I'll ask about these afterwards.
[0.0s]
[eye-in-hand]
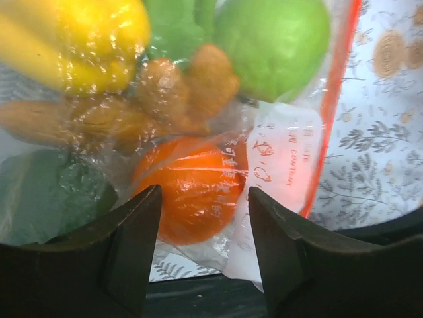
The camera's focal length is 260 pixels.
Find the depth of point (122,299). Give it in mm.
Approximately 85 millimetres.
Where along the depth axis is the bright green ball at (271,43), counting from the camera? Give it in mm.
Approximately 142 millimetres.
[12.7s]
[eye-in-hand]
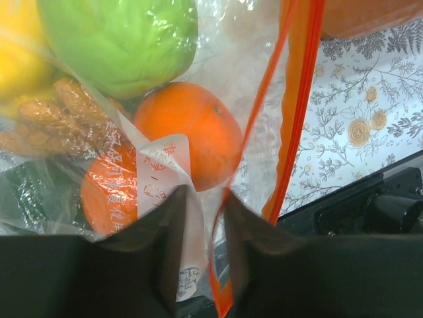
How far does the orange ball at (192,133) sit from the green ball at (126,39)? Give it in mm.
Approximately 62 millimetres.
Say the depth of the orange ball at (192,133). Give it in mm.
Approximately 161 millimetres.
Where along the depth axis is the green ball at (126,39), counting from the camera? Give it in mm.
Approximately 132 millimetres.
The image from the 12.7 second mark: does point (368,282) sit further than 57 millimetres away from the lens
No.
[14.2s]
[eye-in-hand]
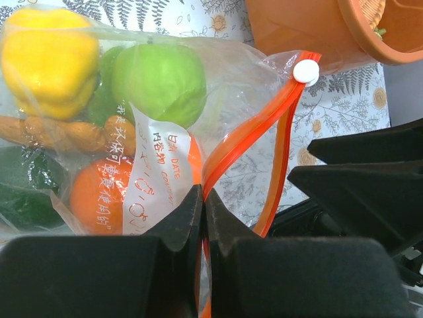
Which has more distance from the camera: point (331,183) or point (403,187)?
Point (331,183).
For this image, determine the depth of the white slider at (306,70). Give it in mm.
Approximately 163 millimetres.
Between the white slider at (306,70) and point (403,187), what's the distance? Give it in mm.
Approximately 90 millimetres.
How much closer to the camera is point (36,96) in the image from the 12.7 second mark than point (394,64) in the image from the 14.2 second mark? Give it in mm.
70 millimetres.
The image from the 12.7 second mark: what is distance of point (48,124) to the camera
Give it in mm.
Approximately 171 millimetres.
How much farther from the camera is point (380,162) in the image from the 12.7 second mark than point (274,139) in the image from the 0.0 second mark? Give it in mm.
205 millimetres.
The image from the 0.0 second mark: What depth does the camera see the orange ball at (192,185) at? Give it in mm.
Approximately 147 millimetres.
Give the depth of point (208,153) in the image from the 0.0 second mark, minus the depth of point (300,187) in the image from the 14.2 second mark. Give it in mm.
-40 millimetres.
